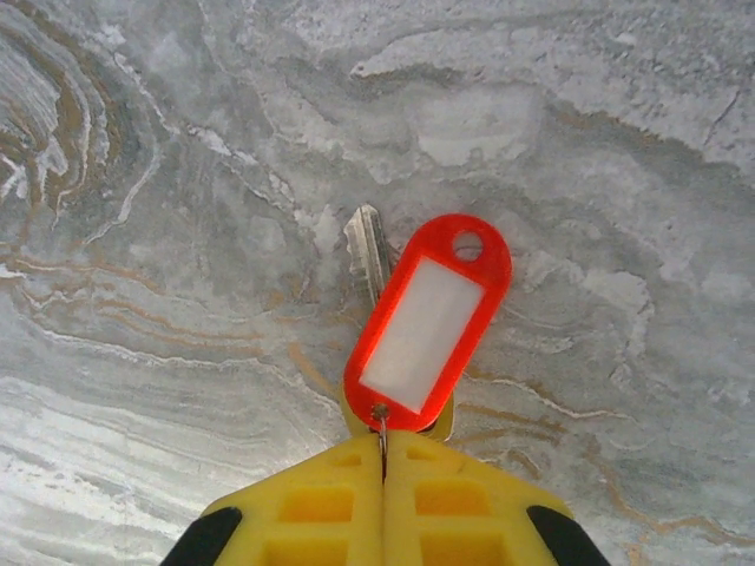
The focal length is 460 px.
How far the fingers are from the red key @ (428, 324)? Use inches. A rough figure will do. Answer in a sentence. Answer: Distance from the claw tips to the red key @ (428, 324) is estimated at 1 in.
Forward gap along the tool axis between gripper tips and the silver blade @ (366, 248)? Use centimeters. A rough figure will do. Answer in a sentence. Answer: The approach-axis offset between the TCP and the silver blade @ (366, 248) is 2 cm.
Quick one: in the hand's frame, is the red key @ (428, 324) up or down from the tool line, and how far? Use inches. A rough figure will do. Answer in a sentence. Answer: The up/down offset of the red key @ (428, 324) from the tool axis, in the gripper frame, is 1 in up.
